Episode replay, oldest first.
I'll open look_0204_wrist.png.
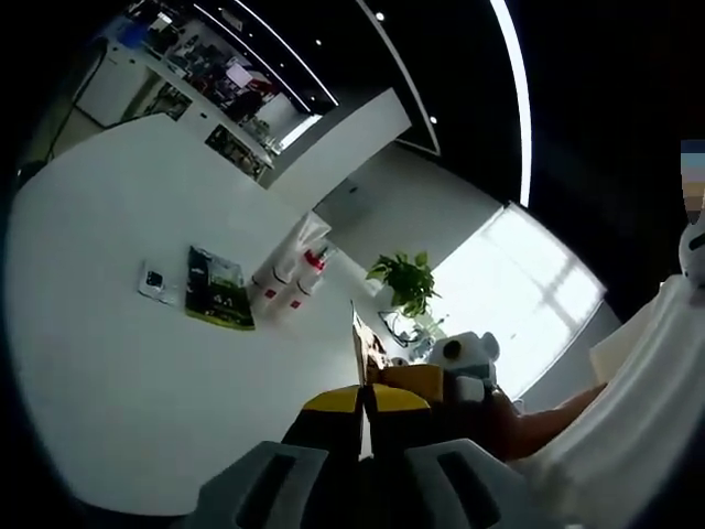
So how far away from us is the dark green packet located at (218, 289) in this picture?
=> 31 centimetres.
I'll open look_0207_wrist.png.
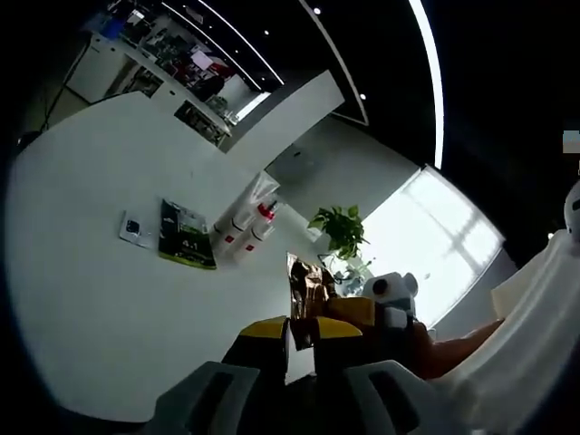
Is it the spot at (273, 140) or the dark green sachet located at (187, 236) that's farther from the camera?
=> The spot at (273, 140).
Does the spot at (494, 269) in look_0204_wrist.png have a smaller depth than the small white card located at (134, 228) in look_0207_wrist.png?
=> No.
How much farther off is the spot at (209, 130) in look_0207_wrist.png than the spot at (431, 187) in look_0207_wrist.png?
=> 84 centimetres.
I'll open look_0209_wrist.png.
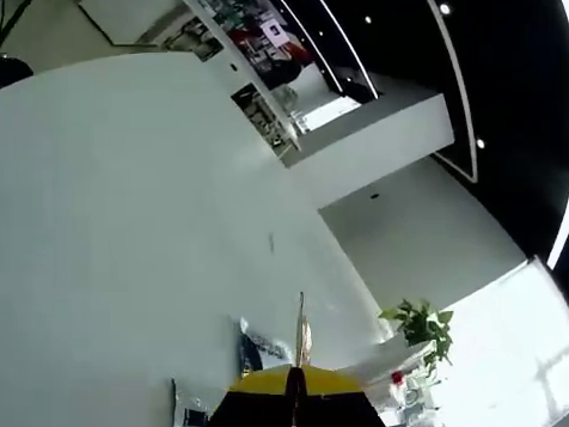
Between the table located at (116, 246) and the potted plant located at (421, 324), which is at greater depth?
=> The potted plant.
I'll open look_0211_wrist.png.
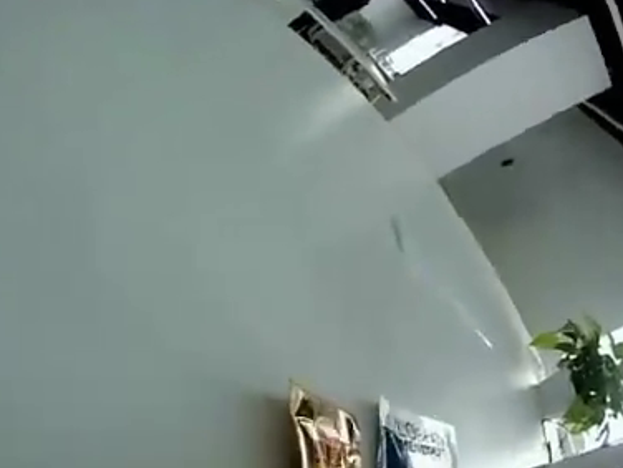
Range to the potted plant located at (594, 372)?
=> 70 centimetres.
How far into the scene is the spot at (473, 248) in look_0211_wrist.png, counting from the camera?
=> 88 centimetres.
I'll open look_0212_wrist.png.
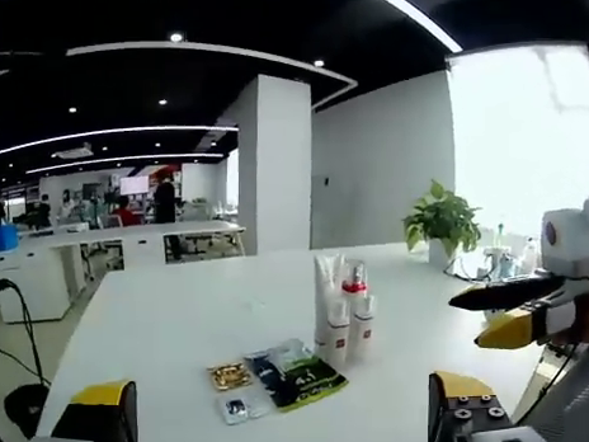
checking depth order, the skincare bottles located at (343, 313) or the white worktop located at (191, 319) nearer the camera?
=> The skincare bottles.
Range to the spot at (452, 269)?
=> 96 centimetres.
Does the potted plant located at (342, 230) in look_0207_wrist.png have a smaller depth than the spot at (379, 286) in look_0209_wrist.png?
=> Yes.
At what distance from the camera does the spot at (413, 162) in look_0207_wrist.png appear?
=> 244 centimetres.
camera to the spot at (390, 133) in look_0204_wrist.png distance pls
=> 263 centimetres.
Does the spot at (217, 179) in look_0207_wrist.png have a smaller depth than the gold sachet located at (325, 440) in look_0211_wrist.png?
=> No.
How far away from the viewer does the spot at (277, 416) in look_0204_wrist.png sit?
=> 24 centimetres.
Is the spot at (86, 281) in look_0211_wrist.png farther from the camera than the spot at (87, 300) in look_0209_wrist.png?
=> No.
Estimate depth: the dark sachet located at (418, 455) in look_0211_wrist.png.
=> 17 centimetres.
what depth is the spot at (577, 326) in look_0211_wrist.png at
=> 81 centimetres.
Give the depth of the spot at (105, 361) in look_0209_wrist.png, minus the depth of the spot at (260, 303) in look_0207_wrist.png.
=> -26 centimetres.
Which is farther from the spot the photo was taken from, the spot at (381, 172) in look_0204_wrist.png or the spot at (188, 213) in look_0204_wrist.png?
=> The spot at (381, 172) in look_0204_wrist.png.
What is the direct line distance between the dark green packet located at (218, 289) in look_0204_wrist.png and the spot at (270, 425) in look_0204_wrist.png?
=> 21 centimetres.
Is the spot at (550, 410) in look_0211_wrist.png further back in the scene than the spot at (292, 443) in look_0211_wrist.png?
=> Yes.
